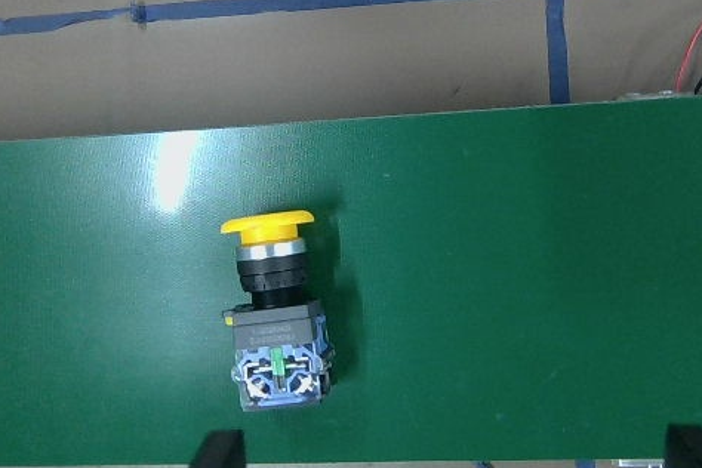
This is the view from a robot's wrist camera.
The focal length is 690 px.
Which way, and how far, should the hand shift sideways to be centered on the yellow-capped button near x=267, y=228? [meters]

0.066 metres left

Ignoring left-right and up-down, how far ahead of the fingers along the gripper's axis is the yellow-capped button near x=267, y=228? [meters]

0.125 metres

If I want the jaws centered on the yellow-capped button near x=267, y=228 vertically in the wrist view, how far up or down do I go? [meters]

0.031 metres up

